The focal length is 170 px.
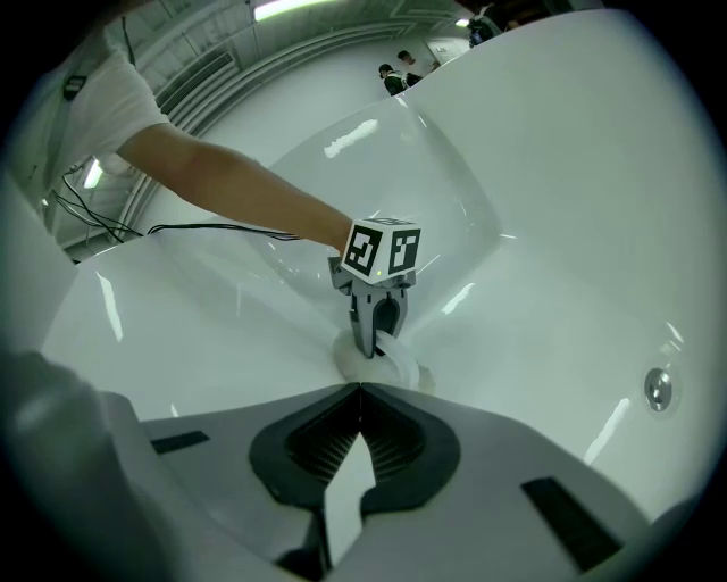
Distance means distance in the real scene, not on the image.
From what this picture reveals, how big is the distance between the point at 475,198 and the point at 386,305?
398 mm

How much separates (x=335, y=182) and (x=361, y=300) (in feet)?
1.032

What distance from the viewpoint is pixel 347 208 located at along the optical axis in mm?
383

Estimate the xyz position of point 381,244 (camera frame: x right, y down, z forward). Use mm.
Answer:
(21, -55, 180)

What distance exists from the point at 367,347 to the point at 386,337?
3.4cm

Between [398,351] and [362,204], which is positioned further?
[362,204]

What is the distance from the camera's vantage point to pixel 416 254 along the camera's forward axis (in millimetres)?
212

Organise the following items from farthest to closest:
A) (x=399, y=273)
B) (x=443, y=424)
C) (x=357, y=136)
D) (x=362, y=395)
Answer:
(x=357, y=136) > (x=399, y=273) > (x=362, y=395) > (x=443, y=424)

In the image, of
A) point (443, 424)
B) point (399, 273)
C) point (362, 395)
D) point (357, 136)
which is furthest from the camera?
point (357, 136)

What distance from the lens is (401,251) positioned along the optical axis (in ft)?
0.639

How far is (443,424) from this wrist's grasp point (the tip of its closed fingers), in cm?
6.2

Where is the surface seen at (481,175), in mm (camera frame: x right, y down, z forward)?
(298, -301, 328)

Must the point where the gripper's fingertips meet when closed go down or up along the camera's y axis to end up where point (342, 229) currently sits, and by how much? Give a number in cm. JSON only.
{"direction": "up", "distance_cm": 15.0}

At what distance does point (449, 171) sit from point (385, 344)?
0.467 meters

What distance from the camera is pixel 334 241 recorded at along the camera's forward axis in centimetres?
24.2

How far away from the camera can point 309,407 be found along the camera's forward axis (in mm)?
75

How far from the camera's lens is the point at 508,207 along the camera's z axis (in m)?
0.310

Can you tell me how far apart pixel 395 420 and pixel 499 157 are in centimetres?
50.4

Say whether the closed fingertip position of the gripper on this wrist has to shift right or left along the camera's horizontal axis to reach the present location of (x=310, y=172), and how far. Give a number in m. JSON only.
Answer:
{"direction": "left", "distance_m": 0.113}

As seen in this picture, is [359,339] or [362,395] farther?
[359,339]

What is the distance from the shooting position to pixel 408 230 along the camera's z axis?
187 millimetres

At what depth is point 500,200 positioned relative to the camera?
32.0cm

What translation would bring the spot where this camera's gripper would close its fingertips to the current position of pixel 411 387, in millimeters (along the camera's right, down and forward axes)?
(79, 77, 120)

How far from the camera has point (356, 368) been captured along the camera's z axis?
0.244 meters

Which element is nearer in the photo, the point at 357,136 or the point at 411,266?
the point at 411,266

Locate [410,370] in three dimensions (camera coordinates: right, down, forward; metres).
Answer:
(0.071, 0.106, 0.232)

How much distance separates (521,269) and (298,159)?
0.571 metres
